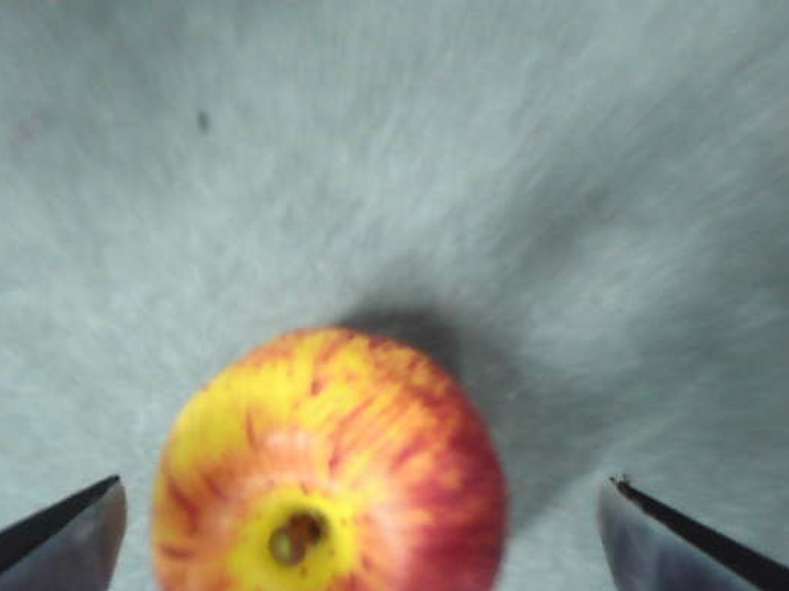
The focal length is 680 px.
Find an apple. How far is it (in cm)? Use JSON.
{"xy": [330, 500], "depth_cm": 12.7}
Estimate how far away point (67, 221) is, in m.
0.187
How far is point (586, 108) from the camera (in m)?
0.178
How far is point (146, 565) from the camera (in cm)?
19.0
